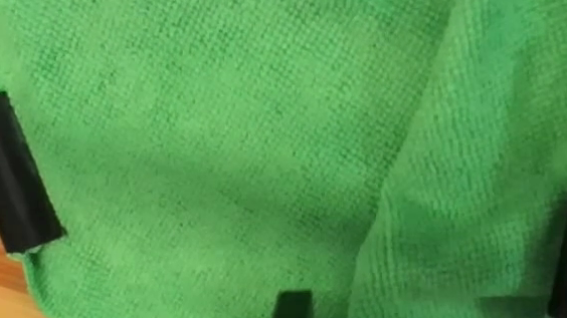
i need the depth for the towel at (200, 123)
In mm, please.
224
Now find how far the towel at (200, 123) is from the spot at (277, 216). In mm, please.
35
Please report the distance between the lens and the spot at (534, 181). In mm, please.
195
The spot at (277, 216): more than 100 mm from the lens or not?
Yes
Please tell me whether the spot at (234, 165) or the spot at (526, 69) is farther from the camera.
spot at (234, 165)
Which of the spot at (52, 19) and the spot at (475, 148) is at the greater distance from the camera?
spot at (52, 19)
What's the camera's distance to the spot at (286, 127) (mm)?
217
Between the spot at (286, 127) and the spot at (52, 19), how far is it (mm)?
73
